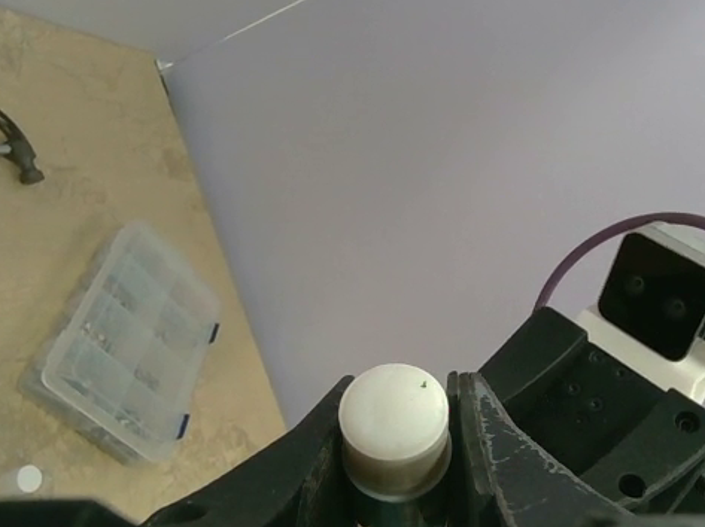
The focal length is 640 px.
> At what distance from the camera does the small white cylindrical cap at pixel x=394, y=407 appear? Tell me briefly.
Maybe 10.5 cm.
> Let's figure out how wide the small white cylindrical cap at pixel x=394, y=407 is. Tell me briefly.
1.7 cm, roughly.
